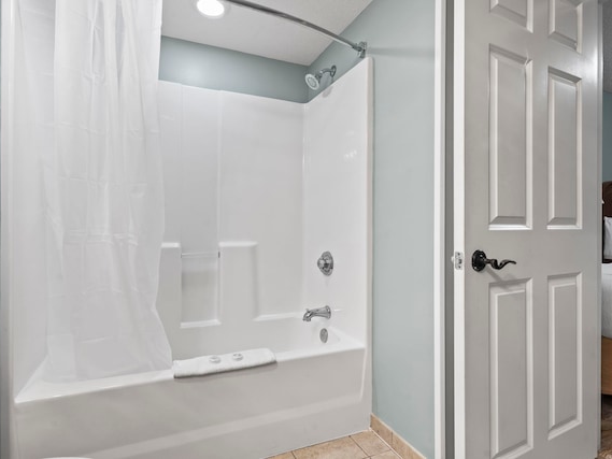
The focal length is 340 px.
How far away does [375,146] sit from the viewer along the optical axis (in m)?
1.79

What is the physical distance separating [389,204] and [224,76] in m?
1.46

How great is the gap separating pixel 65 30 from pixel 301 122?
1.52 meters

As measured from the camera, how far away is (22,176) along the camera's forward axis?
1.16 meters

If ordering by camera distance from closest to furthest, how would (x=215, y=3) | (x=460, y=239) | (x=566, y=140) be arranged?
(x=460, y=239), (x=566, y=140), (x=215, y=3)

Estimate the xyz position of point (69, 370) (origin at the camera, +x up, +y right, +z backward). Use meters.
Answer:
(-0.53, -0.89, -1.24)

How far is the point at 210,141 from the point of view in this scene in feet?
7.26

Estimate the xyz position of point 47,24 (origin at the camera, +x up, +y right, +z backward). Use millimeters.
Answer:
(775, -974, -1244)

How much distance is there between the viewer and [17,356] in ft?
3.81

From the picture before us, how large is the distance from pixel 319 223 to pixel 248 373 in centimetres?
108

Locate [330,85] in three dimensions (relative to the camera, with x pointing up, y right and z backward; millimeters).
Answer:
(921, 155, -2175)

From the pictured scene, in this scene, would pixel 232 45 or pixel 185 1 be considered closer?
pixel 185 1

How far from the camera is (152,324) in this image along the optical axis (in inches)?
53.6

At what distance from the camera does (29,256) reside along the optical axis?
117cm

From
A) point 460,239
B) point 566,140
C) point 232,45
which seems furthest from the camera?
point 232,45

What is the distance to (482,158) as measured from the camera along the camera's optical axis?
1188mm

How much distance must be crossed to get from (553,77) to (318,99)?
130 centimetres

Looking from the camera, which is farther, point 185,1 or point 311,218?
point 311,218

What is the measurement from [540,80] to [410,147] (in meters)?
0.52

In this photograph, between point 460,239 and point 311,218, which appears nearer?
point 460,239

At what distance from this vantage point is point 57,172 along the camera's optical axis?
1.19 metres

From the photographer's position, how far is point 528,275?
130 cm

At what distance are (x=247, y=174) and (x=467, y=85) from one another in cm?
149
